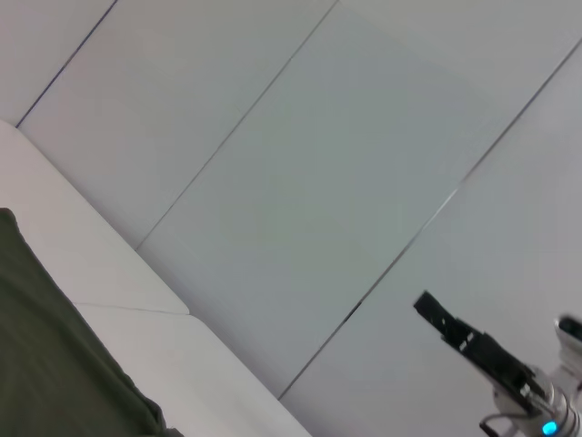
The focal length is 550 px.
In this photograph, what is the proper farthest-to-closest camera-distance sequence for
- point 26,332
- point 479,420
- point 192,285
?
point 192,285 > point 479,420 > point 26,332

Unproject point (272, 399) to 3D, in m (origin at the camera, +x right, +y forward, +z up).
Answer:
(-0.020, 0.865, -0.276)

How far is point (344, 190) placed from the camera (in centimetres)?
93.6

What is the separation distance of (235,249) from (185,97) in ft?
1.024

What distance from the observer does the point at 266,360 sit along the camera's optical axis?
3.041 ft

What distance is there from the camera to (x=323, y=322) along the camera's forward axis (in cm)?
91.0

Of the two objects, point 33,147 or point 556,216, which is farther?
point 33,147

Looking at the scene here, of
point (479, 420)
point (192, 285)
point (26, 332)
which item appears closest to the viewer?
point (26, 332)

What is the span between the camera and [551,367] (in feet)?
2.624

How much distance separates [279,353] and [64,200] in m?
0.456

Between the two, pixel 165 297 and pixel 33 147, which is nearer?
pixel 165 297

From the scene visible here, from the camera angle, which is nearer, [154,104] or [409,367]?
[409,367]

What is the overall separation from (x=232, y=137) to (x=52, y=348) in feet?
1.858

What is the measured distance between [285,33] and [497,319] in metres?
0.609

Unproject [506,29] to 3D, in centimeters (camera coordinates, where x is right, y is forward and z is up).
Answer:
(35.5, 90.0, 30.9)

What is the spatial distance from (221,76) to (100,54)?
0.268 metres

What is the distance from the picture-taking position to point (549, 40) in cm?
87.7

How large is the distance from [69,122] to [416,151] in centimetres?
68.5

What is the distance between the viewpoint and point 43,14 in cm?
102.6

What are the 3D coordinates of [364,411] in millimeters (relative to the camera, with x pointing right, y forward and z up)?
(123, 869, -296)

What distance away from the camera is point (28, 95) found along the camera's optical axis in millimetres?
1117

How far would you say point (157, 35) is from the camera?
108.6 cm

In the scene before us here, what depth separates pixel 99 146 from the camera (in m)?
1.094
